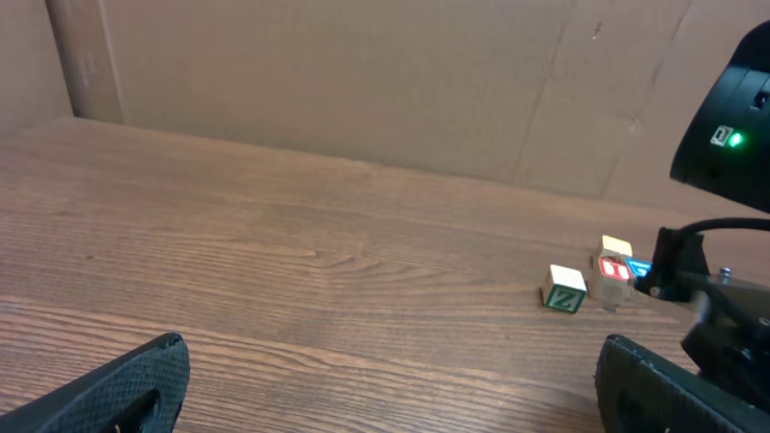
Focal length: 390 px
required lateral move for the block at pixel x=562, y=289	right
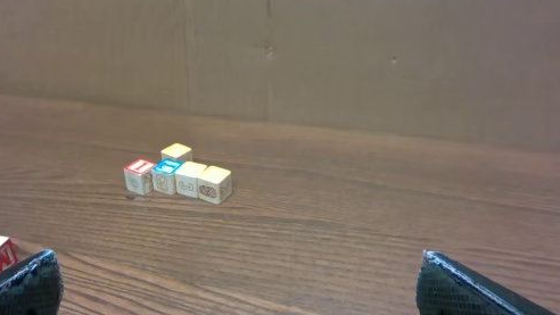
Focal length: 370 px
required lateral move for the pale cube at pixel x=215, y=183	left
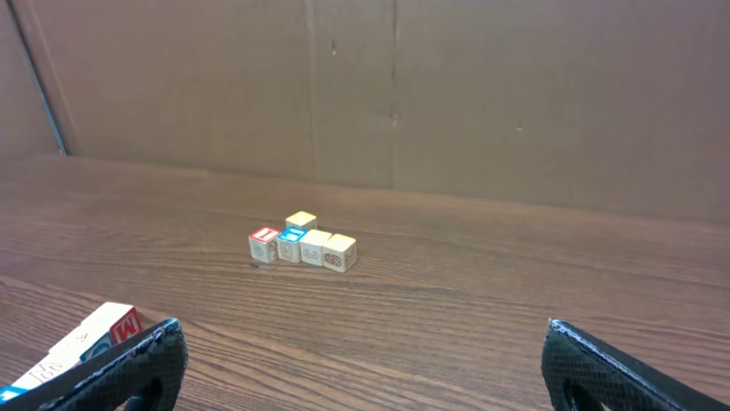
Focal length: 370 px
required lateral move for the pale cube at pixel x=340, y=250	left
